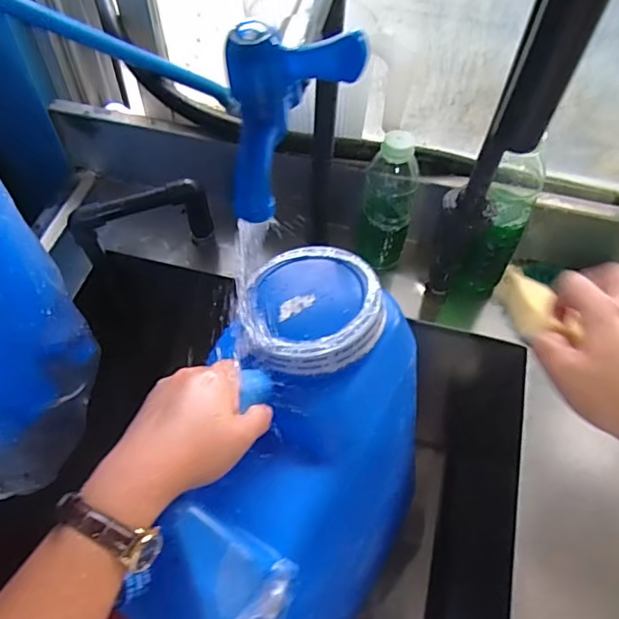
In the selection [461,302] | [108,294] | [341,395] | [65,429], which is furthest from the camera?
[108,294]

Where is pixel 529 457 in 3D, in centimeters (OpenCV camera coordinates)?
(21.5, 14.5, 53.3)

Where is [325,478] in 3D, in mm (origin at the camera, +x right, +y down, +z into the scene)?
(13, 133, 427)

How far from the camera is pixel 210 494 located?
15.69 inches

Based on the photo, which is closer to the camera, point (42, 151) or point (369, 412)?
point (369, 412)

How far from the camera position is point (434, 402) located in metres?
0.894

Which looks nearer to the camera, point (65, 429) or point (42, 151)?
point (65, 429)

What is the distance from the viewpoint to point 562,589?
0.475 m

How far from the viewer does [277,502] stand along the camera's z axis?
410mm

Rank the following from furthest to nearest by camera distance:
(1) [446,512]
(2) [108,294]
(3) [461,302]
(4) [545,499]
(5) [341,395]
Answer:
(1) [446,512] → (2) [108,294] → (3) [461,302] → (4) [545,499] → (5) [341,395]

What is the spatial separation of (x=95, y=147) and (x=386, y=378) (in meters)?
0.487

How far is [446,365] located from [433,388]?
48mm

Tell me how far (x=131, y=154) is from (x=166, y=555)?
0.508 metres

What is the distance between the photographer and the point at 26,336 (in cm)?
45.6

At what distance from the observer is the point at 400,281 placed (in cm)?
72.3

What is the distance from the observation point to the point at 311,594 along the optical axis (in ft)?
1.388

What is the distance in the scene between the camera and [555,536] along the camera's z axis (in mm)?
494

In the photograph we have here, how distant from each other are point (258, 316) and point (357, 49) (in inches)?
10.32

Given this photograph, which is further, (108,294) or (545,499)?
(108,294)

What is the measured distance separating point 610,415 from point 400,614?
1.906 feet

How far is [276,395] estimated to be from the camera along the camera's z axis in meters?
0.415

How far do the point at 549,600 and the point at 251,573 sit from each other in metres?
0.277

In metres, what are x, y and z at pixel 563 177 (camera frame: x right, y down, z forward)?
(0.323, -0.168, 0.691)
